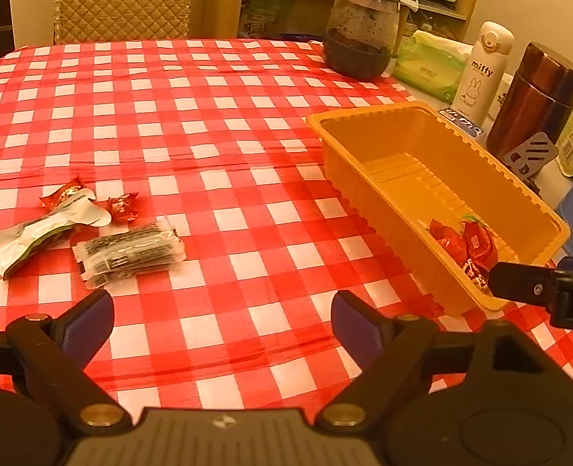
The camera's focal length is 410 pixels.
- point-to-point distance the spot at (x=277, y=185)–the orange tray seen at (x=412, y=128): 21.9 centimetres
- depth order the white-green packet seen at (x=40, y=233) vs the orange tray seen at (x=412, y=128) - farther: the orange tray
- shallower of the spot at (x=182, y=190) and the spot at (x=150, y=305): the spot at (x=150, y=305)
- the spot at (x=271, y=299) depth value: 33.5 centimetres
